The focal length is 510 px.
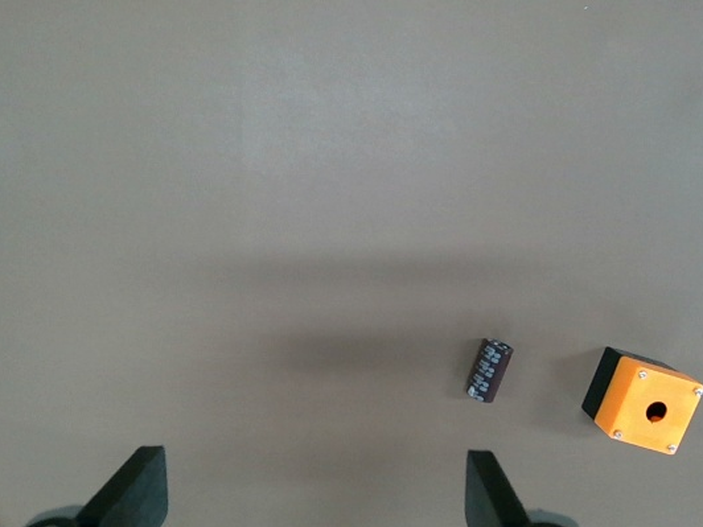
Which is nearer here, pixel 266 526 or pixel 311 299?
pixel 311 299

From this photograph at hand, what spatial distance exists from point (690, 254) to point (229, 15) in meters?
0.519

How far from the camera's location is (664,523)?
1.894 feet

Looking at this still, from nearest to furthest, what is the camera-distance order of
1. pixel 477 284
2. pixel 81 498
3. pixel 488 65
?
pixel 488 65 < pixel 477 284 < pixel 81 498

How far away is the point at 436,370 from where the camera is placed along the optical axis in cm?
54.4

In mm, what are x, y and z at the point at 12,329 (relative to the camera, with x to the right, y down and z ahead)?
(-356, 69, 533)

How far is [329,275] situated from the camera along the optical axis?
1.724ft

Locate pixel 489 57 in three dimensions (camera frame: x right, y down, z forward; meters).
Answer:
(0.132, -0.197, 0.491)

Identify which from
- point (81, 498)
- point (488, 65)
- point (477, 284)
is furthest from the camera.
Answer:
point (81, 498)

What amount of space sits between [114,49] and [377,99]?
25.4 centimetres

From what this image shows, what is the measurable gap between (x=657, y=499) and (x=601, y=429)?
6.10 inches

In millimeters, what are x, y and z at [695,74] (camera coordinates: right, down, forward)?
(335, -184, 495)

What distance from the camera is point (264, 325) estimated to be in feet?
1.750

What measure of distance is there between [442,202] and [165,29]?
12.25 inches

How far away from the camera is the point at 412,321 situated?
0.534m

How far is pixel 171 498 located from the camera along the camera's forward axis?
1.859 ft

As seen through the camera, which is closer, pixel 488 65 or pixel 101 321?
pixel 488 65

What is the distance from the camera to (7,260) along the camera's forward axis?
1.708 feet

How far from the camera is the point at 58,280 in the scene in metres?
0.524

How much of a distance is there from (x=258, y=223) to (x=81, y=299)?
7.95 inches

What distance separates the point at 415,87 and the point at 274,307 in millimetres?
259

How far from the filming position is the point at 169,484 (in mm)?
564

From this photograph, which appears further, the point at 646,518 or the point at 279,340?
the point at 646,518
